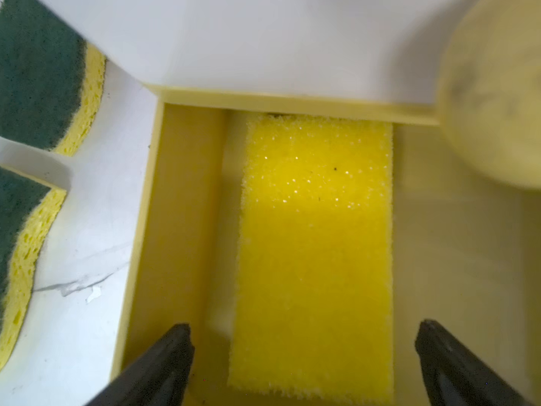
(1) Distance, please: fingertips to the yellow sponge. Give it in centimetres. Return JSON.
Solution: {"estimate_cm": 3.1}
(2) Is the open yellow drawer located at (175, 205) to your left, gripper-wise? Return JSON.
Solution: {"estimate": true}
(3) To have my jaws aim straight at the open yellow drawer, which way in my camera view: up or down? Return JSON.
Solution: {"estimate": "up"}
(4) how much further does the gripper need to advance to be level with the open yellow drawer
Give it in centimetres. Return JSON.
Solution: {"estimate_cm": 2.7}
